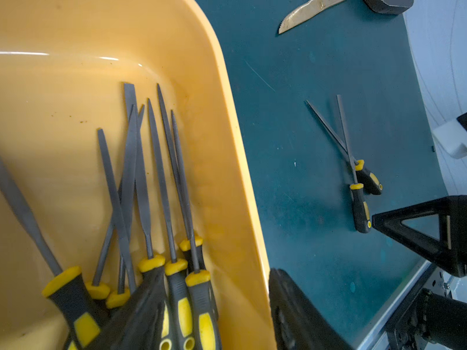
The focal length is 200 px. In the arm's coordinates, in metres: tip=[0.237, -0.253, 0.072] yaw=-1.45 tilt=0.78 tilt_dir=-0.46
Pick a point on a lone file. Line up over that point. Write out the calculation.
Lone file: pixel (2, 176)
Spot straight below the gripper: (186, 257)
Offset right in the image: about -0.103 m
Offset up in the image: about 0.050 m
Image right, in the arm's axes = (cos(yaw), sin(yaw)) = (cos(-1.45), sin(-1.45)) = (0.121, -0.993)
Image up, in the arm's axes = (-sin(yaw), cos(yaw)) = (0.993, 0.121)
Move = offset right * image right + offset up * image up = -0.103 * (0.121, -0.993) + 0.050 * (0.993, 0.121) = (0.037, 0.108) m
Target = tip + move = (0.237, -0.253) + (0.037, 0.108) = (0.274, -0.145) m
Distance to move = sqrt(0.037^2 + 0.108^2) = 0.114 m
Lined up before the move (within 0.02 m)? 0.114 >= 0.02, so no
